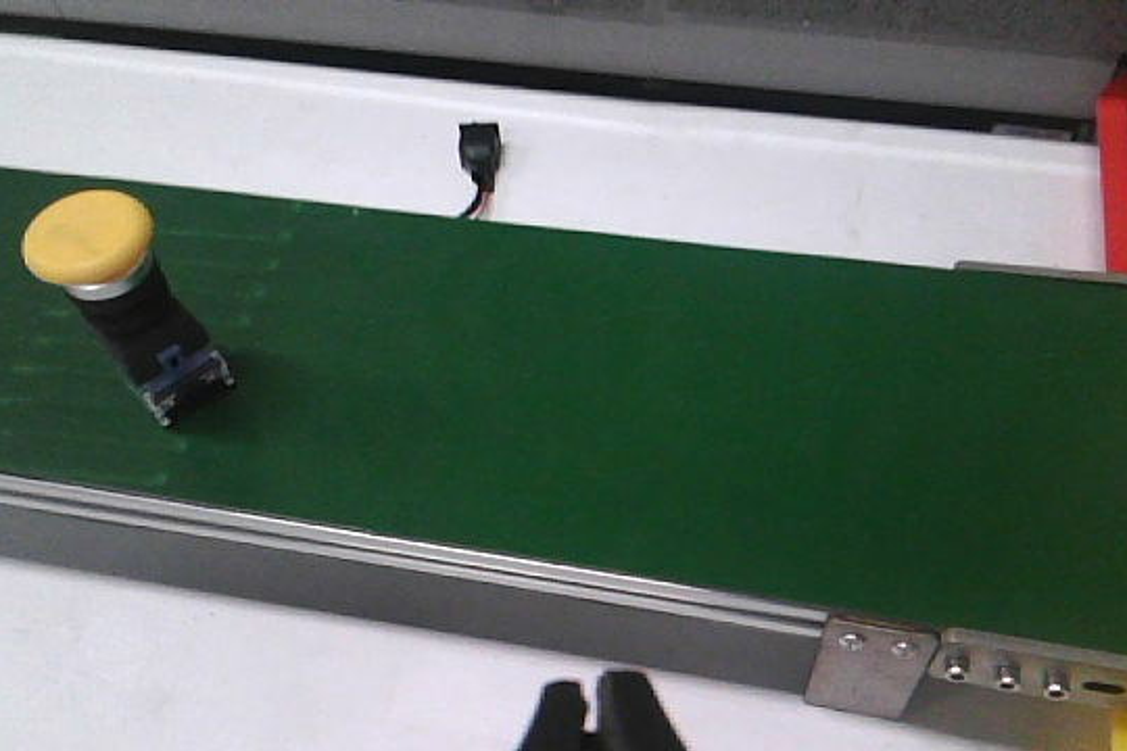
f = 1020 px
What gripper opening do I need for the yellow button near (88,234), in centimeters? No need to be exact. 4 centimeters or so.
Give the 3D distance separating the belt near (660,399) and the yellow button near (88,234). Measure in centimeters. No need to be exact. About 19 centimeters.
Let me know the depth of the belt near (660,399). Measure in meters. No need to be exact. That's 0.36 meters.
